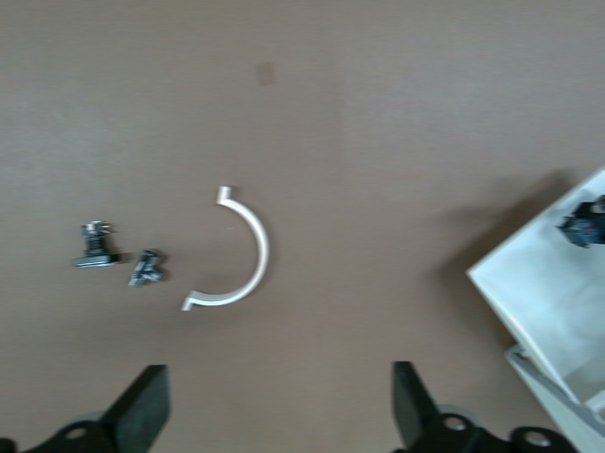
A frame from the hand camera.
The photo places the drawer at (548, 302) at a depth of 500 millimetres.
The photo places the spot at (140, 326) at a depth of 583 millimetres.
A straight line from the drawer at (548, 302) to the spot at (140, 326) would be 587 millimetres long.
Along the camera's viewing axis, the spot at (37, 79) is 524 millimetres out.
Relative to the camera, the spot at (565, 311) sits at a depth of 503 millimetres.
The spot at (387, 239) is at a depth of 566 millimetres.
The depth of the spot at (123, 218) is 556 millimetres.
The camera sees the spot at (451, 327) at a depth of 589 millimetres.
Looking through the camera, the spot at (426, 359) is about 598 millimetres away.
